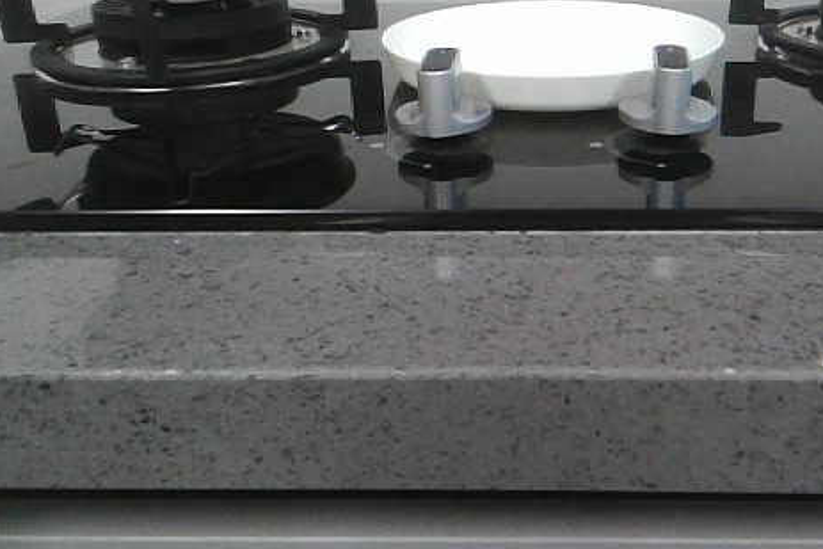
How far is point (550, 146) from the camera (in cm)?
40.7
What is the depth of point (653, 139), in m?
0.360
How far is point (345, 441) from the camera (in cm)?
24.0
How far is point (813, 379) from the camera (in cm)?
23.3
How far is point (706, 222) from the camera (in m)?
0.309
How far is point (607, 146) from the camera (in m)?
0.409
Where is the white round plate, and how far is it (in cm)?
(505, 41), 55.6 cm
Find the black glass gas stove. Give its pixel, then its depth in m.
(304, 107), 0.835 m
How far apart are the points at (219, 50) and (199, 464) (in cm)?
30.8
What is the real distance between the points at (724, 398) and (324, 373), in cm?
10.6
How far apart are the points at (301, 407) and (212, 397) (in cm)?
2.4
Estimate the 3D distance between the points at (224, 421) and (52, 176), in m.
0.748
